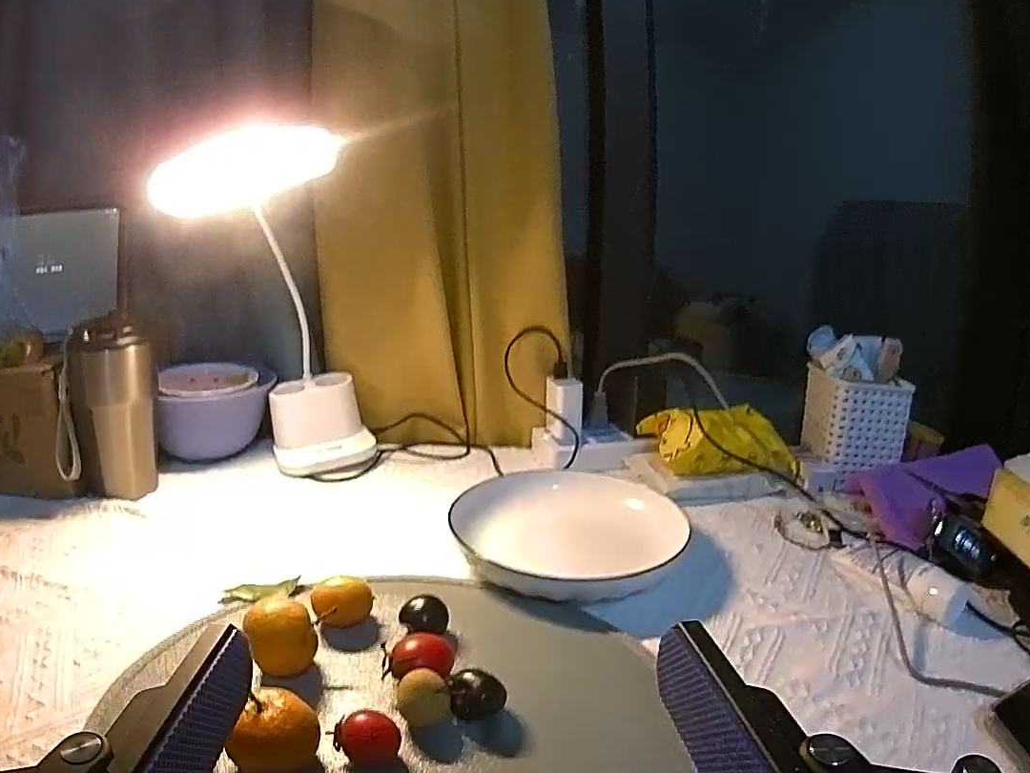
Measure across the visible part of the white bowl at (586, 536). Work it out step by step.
True size ≈ 17.2 cm
Opposite edges: (452, 530), (687, 542)
Size in pixels = √((687 - 452)² + (542 - 530)²) = 235 px
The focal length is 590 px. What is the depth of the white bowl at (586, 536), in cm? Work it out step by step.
Distance from the camera = focal length · true size / size in pixels = 590 · 17.2 / 235 = 43.2 cm
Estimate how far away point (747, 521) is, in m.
0.464
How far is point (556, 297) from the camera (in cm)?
56.2
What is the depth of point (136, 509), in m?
0.474
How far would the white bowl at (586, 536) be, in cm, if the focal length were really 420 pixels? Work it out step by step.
Distance from the camera = focal length · true size / size in pixels = 420 · 17.2 / 235 = 30.7 cm
